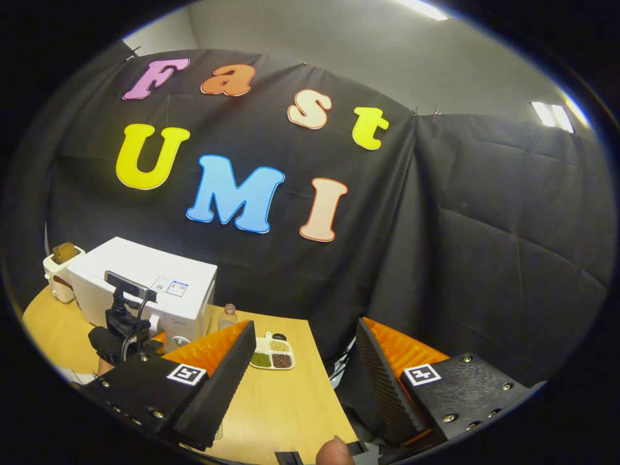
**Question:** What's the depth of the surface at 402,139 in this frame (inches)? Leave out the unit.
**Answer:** 35.2

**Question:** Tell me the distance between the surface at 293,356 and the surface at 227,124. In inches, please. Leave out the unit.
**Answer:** 38.9

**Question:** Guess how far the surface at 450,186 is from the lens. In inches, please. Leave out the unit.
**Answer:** 27.8

